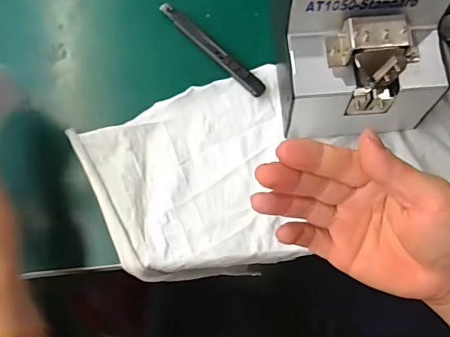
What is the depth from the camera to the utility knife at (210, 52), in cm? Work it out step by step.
Edge pixels: (162, 4), (263, 94)
Physical size across the line of sight: about 13.4 cm
Size in pixels = sqrt((263 - 162)^2 + (94 - 4)^2) = 135 px
Focal length: about 420 px
Distance from the camera = focal length * physical size / size in pixels = 420 * 13.4 / 135 = 41.7 cm
